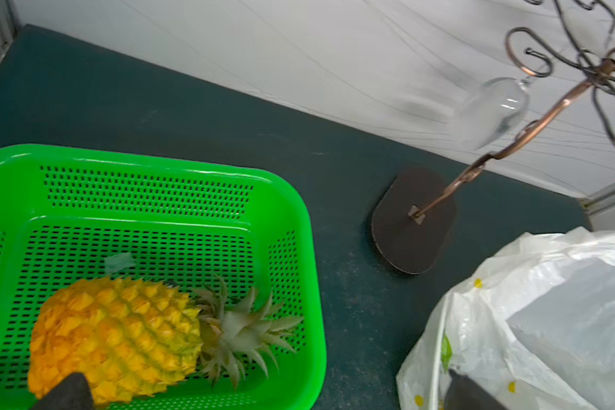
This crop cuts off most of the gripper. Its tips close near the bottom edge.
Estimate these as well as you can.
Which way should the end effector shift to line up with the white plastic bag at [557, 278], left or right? right
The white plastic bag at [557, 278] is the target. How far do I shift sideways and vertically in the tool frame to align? right 11.1 inches and down 5.5 inches
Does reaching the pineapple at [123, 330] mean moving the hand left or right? left
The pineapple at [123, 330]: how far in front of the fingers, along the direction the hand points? 6.7 inches
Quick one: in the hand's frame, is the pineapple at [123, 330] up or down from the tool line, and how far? down 6.2 inches
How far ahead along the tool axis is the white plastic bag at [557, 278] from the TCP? 8.4 inches
